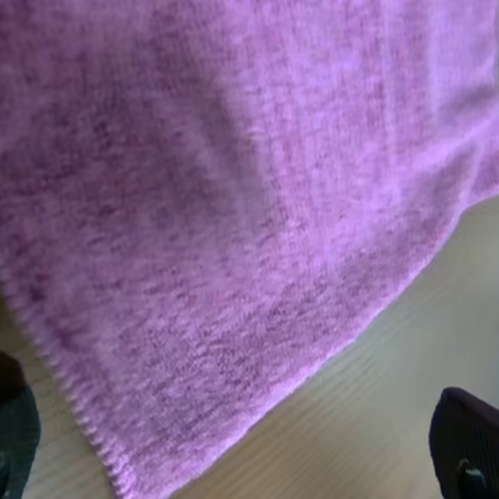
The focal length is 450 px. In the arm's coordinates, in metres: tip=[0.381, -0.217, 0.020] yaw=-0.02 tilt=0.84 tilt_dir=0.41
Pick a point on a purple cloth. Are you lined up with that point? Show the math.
Purple cloth: at (215, 161)
Spot straight below the gripper: (148, 371)
Error right in the picture ≈ 0.021 m
Error up in the picture ≈ 0.053 m
Picture right, in the arm's axes = (cos(yaw), sin(yaw)) = (cos(-0.02), sin(-0.02)) = (1.000, -0.020)
Picture up, in the arm's axes = (-sin(yaw), cos(yaw)) = (0.020, 1.000)
Move = error right × picture right + error up × picture up = 0.021 × (1.000, -0.020) + 0.053 × (0.020, 1.000) = (0.022, 0.053) m
Goal = tip + move = (0.381, -0.217) + (0.022, 0.053) = (0.403, -0.164) m
Distance to move = √(0.022² + 0.053²) = 0.057 m
Lined up (within 0.02 m)? 0.057 ≥ 0.02, so no
